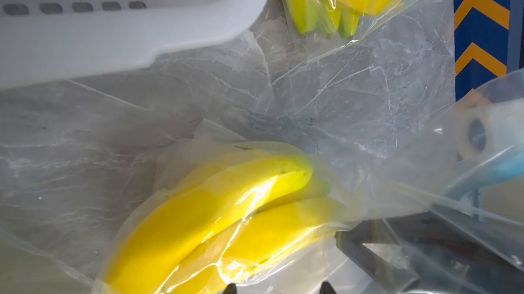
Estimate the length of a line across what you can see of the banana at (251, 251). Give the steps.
Real span ≈ 3.4 cm
Edge pixels: (237, 222), (261, 270)
Apparent span = √((261 - 237)² + (270 - 222)²) = 54 px
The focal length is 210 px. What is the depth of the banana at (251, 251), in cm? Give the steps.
Depth = focal length × real span / apparent span = 210 × 3.4 / 54 = 13.2 cm
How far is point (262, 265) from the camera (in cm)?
14.1
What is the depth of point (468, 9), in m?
0.392
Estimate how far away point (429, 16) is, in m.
0.329
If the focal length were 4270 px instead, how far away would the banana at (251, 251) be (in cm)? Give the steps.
Depth = focal length × real span / apparent span = 4270 × 3.4 / 54 = 268.9 cm
